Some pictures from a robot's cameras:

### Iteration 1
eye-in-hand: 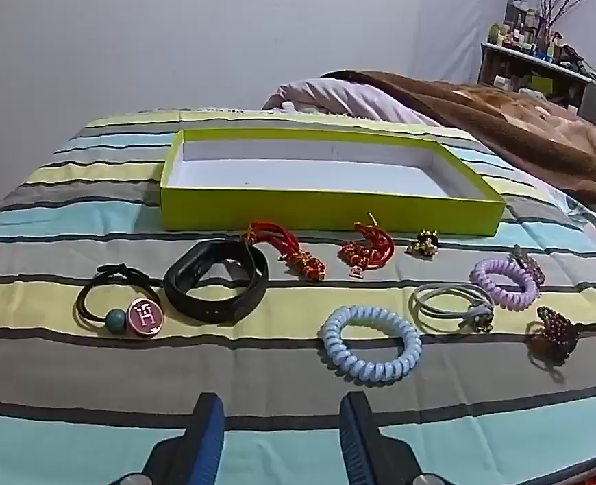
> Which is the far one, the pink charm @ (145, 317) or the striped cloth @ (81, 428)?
pink charm
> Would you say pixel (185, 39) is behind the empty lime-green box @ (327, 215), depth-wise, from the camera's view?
Yes
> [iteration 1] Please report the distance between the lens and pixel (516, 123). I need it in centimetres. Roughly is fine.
87
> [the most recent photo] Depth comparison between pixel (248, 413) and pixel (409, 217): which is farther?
pixel (409, 217)

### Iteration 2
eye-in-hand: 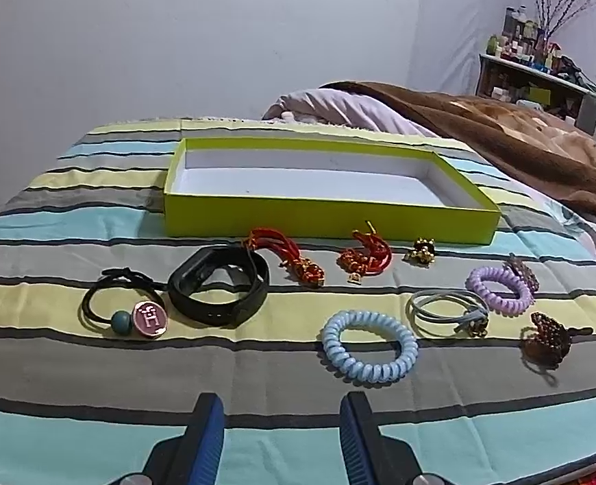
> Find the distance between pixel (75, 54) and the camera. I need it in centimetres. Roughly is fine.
111
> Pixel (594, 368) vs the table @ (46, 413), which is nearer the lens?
table @ (46, 413)
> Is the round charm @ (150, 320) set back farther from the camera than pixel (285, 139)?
No
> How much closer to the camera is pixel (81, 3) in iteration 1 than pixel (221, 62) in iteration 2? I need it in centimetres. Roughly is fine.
38

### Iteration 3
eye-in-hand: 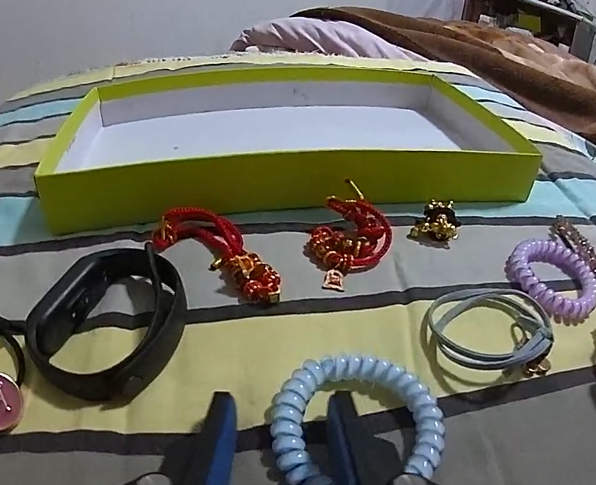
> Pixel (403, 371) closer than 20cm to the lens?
Yes

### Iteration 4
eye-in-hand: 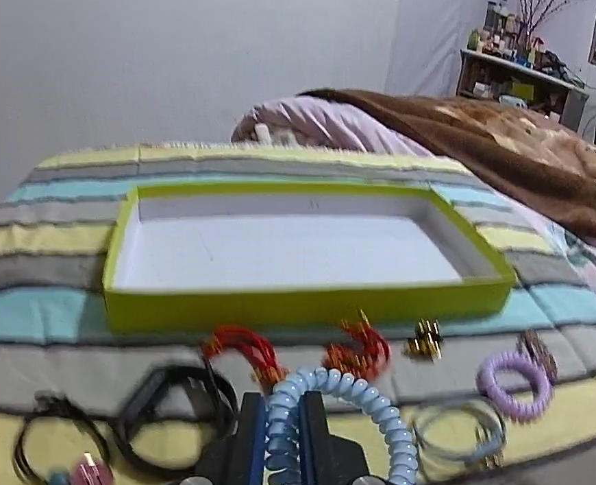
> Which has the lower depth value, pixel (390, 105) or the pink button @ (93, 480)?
pink button @ (93, 480)
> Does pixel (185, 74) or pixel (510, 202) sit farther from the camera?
pixel (185, 74)
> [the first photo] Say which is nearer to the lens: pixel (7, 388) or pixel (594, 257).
pixel (7, 388)
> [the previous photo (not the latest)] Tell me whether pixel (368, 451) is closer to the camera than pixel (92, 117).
Yes
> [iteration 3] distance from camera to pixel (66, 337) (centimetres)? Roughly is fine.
14
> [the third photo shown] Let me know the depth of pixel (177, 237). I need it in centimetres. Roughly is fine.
19
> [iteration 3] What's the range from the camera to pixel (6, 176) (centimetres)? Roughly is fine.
23
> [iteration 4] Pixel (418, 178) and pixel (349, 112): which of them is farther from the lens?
pixel (349, 112)
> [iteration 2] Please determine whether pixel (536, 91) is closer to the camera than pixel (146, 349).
No
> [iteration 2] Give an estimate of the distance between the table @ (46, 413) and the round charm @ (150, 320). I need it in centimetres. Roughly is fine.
8
